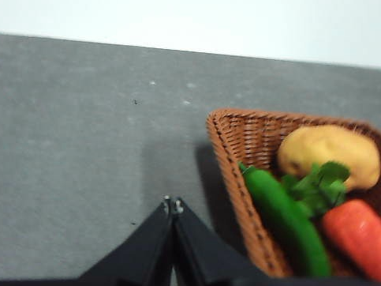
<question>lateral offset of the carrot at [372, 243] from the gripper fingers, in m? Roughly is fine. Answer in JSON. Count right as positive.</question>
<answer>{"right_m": 0.15}</answer>
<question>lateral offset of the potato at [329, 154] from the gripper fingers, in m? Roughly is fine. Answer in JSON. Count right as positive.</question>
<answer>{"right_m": 0.14}</answer>
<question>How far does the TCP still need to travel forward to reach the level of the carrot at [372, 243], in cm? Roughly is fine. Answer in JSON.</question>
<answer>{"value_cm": 11}</answer>
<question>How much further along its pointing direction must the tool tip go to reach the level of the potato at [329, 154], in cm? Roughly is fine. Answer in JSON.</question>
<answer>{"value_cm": 19}</answer>
